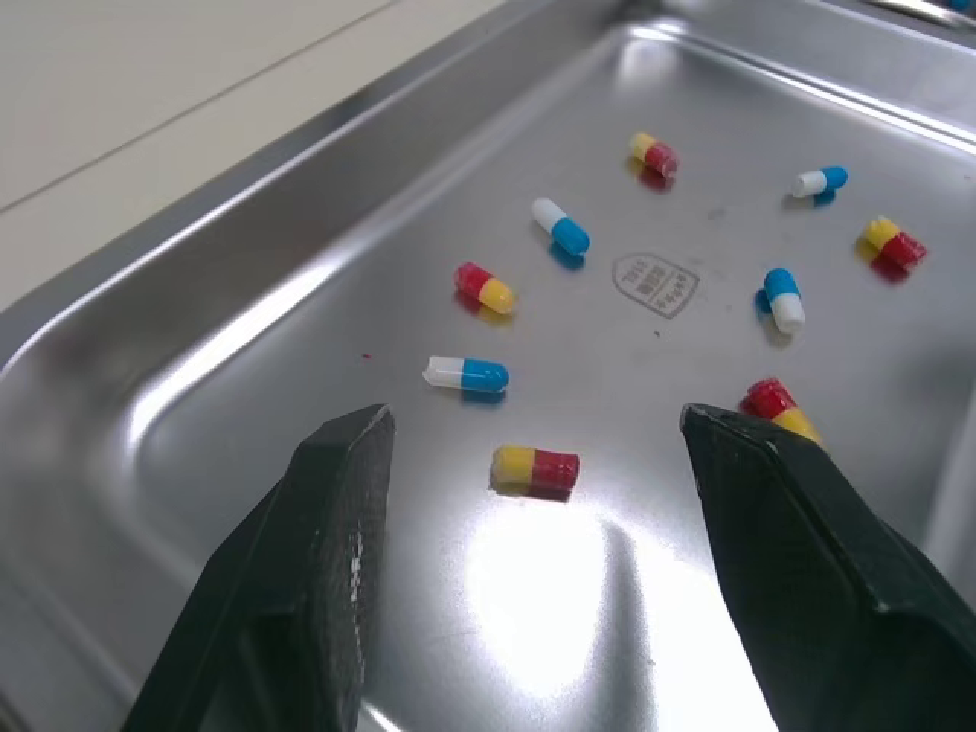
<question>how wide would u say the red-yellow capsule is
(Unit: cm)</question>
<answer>1.1cm</answer>
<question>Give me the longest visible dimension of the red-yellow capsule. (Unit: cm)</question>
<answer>1.9cm</answer>
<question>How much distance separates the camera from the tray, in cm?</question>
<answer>17.3cm</answer>
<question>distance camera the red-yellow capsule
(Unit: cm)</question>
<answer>12.7cm</answer>
